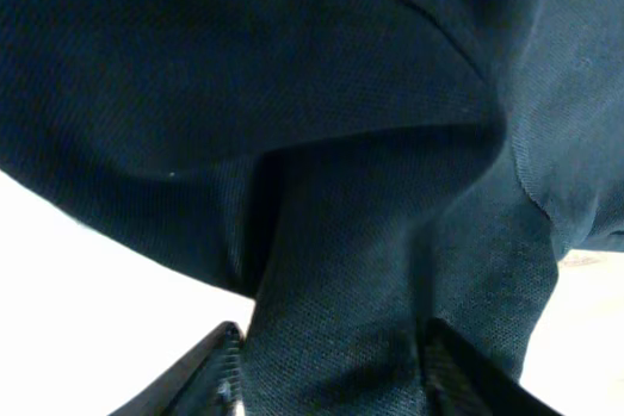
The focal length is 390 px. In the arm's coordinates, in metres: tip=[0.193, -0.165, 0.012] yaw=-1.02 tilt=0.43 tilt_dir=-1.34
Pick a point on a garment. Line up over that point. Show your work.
Garment: at (357, 148)
Where the gripper would land: (320, 338)
Offset right in the picture ≈ 0.012 m
Offset up in the picture ≈ 0.046 m
Picture right, in the arm's axes = (cos(yaw), sin(yaw)) = (cos(-1.02), sin(-1.02)) = (0.523, -0.852)
Picture up, in the arm's axes = (-sin(yaw), cos(yaw)) = (0.852, 0.523)
Move = offset right × picture right + offset up × picture up = 0.012 × (0.523, -0.852) + 0.046 × (0.852, 0.523) = (0.045, 0.014) m
Goal = tip + move = (0.193, -0.165) + (0.045, 0.014) = (0.238, -0.151) m
Length of the move = √(0.045² + 0.014²) = 0.047 m
Already lined up (within 0.02 m)? 0.047 ≥ 0.02, so no
